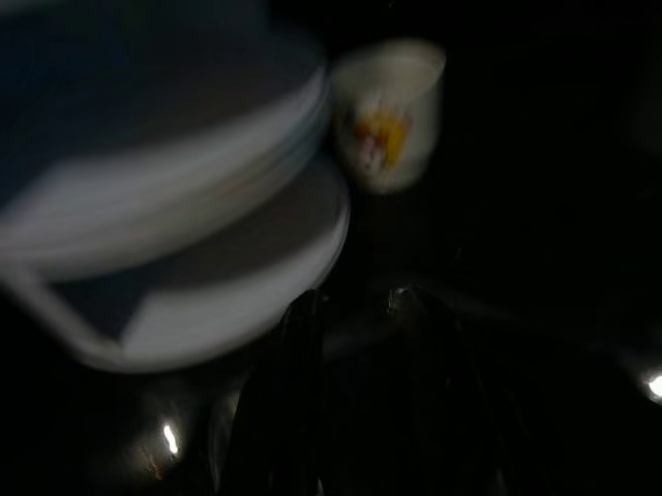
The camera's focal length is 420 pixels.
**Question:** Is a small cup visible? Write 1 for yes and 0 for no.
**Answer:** 1

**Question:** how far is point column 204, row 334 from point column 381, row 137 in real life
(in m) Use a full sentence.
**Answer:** In the real scene, point column 381, row 137 and point column 204, row 334 are separated by 0.195 m, point to point.

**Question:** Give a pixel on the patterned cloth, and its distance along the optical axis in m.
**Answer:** I can't answer that: there isn't a patterned cloth in the photo.

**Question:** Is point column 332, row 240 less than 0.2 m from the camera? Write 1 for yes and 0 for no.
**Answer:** 0

